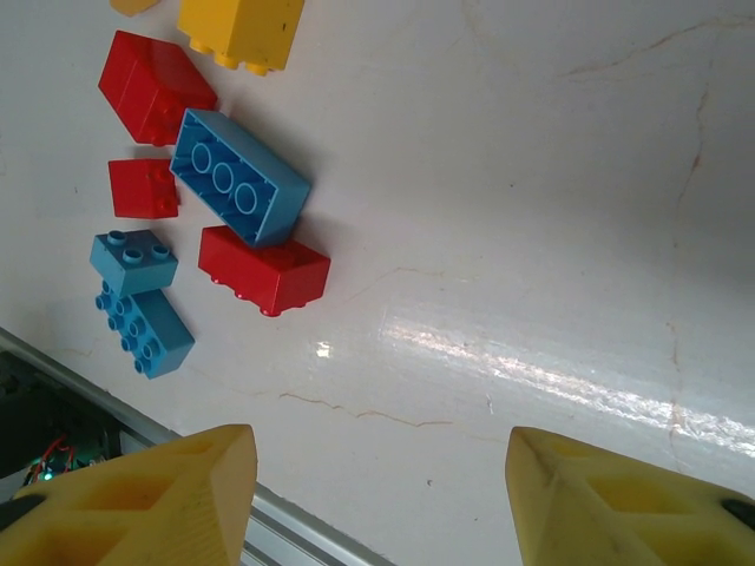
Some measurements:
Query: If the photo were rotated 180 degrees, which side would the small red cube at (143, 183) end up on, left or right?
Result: right
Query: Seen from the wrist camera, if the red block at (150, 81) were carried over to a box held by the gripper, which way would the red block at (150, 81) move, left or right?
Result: right
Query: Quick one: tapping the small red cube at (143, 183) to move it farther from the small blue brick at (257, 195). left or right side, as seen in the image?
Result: right
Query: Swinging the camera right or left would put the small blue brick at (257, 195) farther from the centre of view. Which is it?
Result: right
